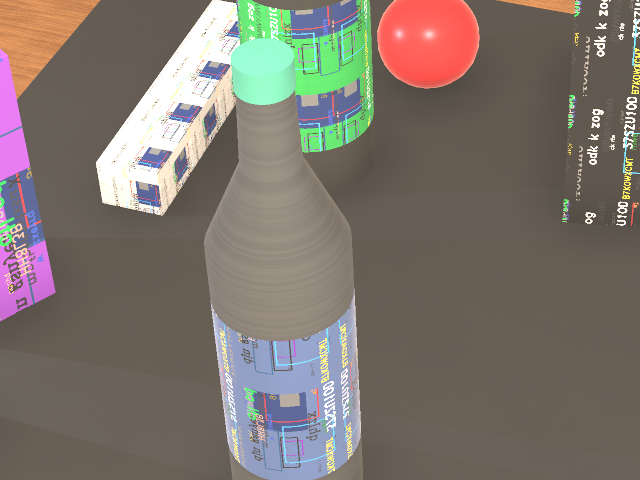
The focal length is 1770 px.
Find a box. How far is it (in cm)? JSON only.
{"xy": [174, 118], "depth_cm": 123.3}
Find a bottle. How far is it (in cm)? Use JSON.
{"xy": [282, 292], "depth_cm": 88.2}
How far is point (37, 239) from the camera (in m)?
1.125
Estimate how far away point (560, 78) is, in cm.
130.9
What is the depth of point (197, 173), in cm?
124.6
